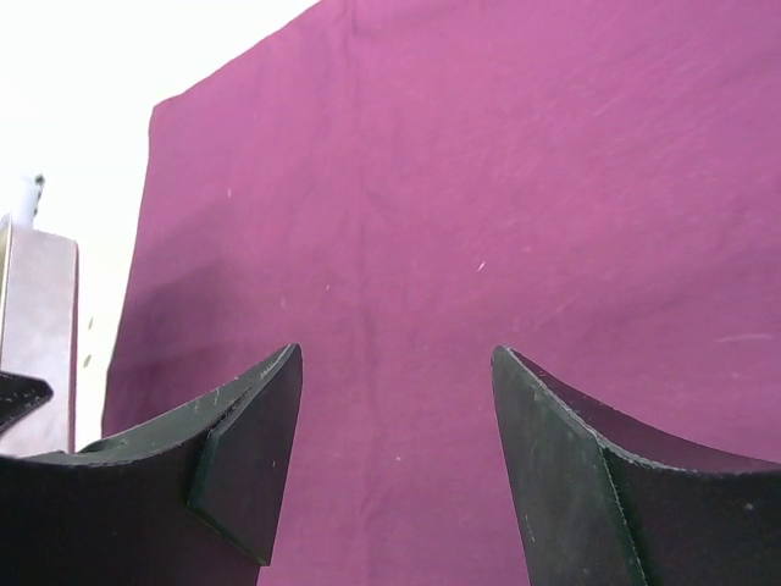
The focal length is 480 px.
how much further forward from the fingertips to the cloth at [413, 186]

~18.9 centimeters

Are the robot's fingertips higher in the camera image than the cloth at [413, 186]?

no

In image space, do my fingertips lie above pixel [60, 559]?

yes

